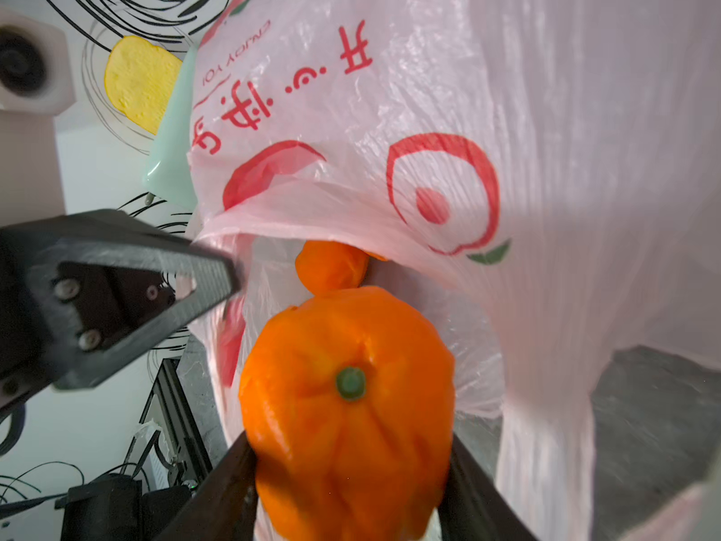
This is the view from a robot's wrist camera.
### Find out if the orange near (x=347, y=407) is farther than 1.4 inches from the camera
Yep.

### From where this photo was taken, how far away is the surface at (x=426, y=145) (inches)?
4.9 inches.

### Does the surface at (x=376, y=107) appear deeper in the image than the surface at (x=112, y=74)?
Nope.

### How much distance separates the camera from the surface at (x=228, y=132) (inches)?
6.4 inches.

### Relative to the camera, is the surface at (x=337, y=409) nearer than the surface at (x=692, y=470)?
Yep.

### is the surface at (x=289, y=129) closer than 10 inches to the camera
Yep.

